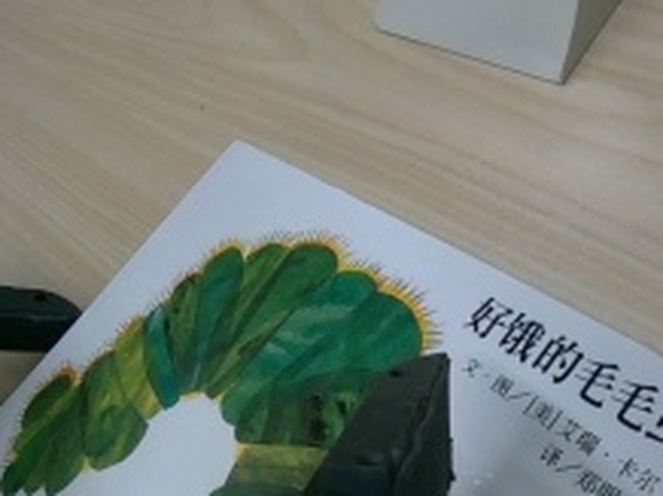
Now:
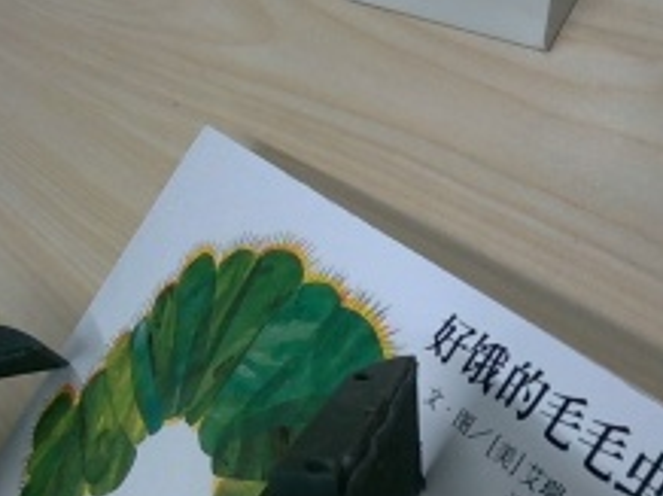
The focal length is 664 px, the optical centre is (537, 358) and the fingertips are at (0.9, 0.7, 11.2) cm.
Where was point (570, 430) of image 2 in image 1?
[603, 390]
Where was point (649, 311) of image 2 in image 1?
[650, 296]
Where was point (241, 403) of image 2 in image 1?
[269, 377]
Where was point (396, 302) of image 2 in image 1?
[434, 288]
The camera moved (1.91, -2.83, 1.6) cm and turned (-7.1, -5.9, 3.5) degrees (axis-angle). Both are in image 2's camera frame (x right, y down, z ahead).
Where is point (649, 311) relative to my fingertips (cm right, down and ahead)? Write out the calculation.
Match in image 1: (650, 296)
Lens distortion: small
Corrected for the turn = (650, 296) rotated by (7.1, 5.9, -3.5) degrees = (718, 200)
Parallax in y = 200 - 311 = -111 px
Pixels from centre = 200 - 358 = -158 px
Depth = (focal length · move down - pixels from centre · move ahead) / parallax = (664 · (-2.83) - (-158) · 1.6) / (-111) = (-1879.12 - (-252.8)) / (-111) = -1626.32 / (-111) = 14.7 cm
Right of the camera = (x - centre x) · depth / focal length = (649 - 537) · 14.7 / 664 = 2.5 cm
Down from the camera = (y - centre y) · depth / focal length = (311 - 358) · 14.7 / 664 = -1.0 cm
Offset = (right, down, depth) - fingertips = (2.5, -1.0, 14.7) - (0.9, 0.7, 11.2) = (1.6, -1.7, 3.5) cm
Is that point where the fingertips would close? no
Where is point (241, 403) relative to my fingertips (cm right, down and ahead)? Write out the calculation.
Match in image 1: (269, 377)
Lens distortion: small
Corrected for the turn = (269, 377) rotated by (7.1, 5.9, -3.5) degrees = (344, 309)
Parallax in x = 344 - 241 = 103 px
Pixels from centre = 344 - 537 = -193 px
Depth = (focal length · move right - pixels from centre · move ahead) / parallax = (664 · 1.91 - (-193) · 1.6) / 103 = (1268.24 - (-308.8)) / 103 = 1577.04 / 103 = 15.3 cm
Right of the camera = (x - centre x) · depth / focal length = (241 - 537) · 15.3 / 664 = -6.8 cm
Down from the camera = (y - centre y) · depth / focal length = (403 - 358) · 15.3 / 664 = 1.0 cm
Offset = (right, down, depth) - fingertips = (-6.8, 1.0, 15.3) - (0.9, 0.7, 11.2) = (-7.7, 0.3, 4.1) cm
Is that point where the fingertips would close? no
